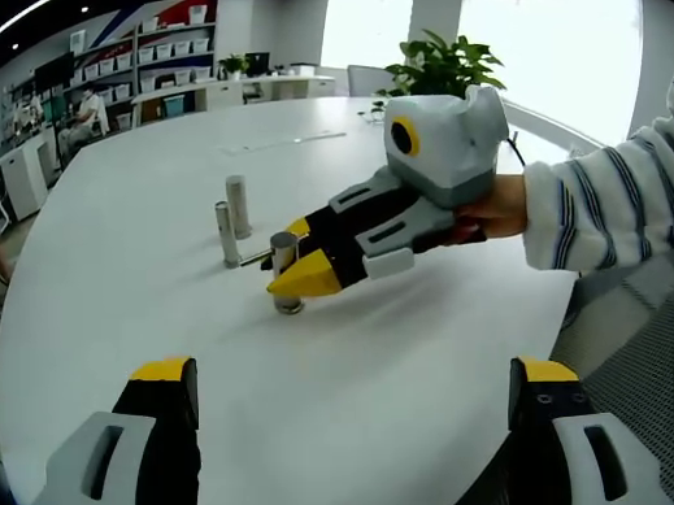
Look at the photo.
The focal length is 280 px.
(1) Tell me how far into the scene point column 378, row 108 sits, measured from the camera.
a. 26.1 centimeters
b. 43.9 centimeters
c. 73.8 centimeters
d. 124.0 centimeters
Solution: c.
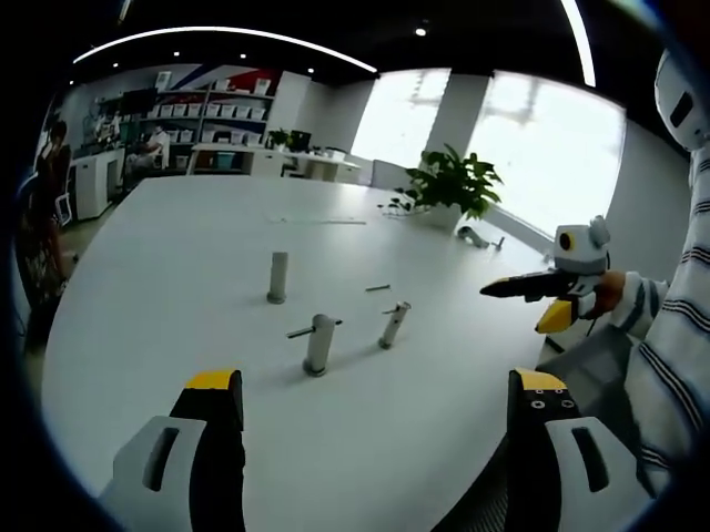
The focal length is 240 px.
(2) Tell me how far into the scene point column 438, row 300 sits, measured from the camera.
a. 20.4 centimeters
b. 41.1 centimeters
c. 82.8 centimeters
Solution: b.
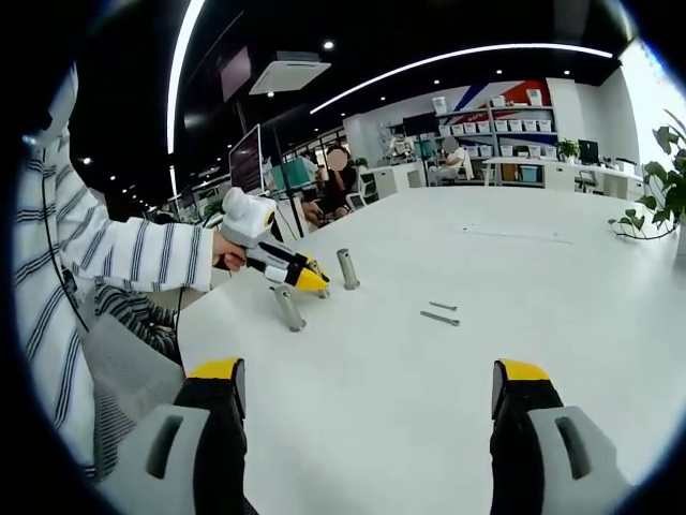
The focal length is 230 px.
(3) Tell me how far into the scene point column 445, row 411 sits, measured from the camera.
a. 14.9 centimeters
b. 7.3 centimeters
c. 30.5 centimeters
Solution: a.
